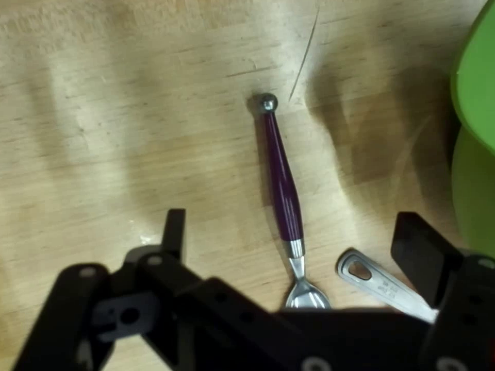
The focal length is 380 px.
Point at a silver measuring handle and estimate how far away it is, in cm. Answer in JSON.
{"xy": [384, 288], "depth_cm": 23.5}
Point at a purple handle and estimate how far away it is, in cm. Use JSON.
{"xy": [285, 190], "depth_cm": 21.4}
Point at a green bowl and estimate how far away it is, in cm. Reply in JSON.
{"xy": [485, 128], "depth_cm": 14.7}
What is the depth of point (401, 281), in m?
0.252
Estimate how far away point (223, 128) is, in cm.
21.2
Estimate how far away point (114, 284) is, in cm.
11.0
